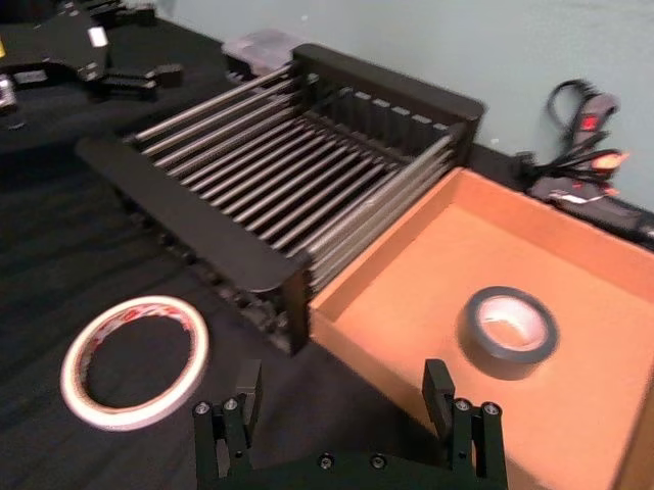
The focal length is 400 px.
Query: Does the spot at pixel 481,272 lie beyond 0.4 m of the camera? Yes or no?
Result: no
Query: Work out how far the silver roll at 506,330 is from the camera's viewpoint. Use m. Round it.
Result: 0.29 m
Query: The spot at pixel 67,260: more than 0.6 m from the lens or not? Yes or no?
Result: no
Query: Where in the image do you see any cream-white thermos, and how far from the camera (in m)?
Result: can't see any cream-white thermos
